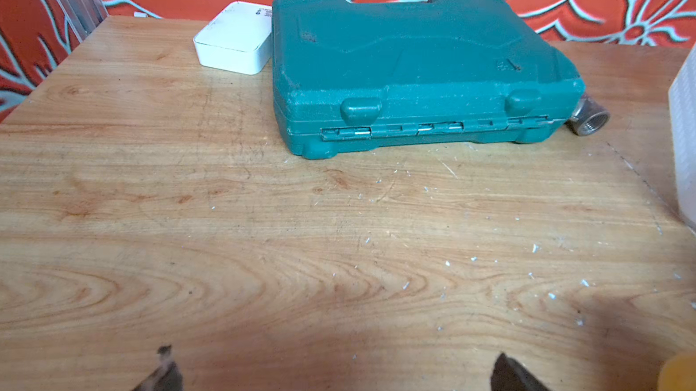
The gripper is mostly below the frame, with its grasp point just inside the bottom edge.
Can you tell me how I should move the hand, sideways, vertically and forward or back, to get to the metal fitting located at [589, 117] in mm? No need to be exact. Format: JSON Count right and down and forward as positive.
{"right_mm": 227, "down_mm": -37, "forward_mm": 200}
